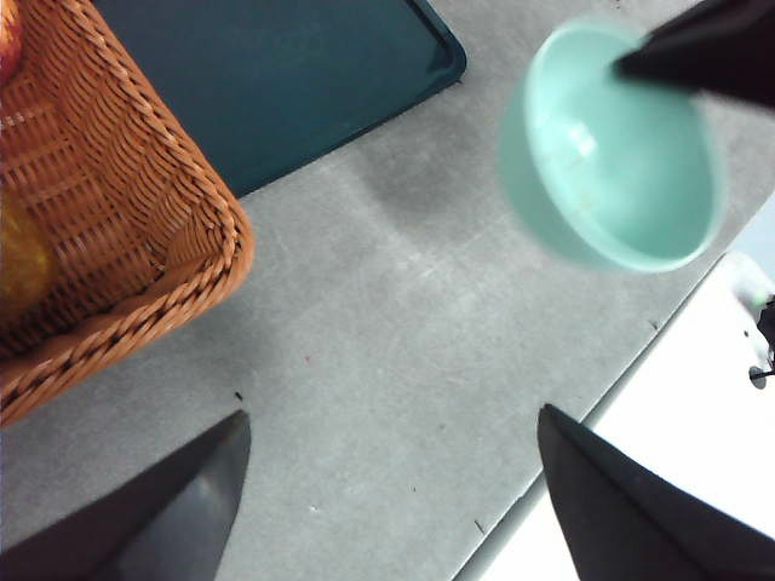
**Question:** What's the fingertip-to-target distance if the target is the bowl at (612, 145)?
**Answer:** 234 millimetres

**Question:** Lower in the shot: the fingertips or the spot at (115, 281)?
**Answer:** the fingertips

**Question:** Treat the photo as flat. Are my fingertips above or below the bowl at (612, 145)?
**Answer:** below

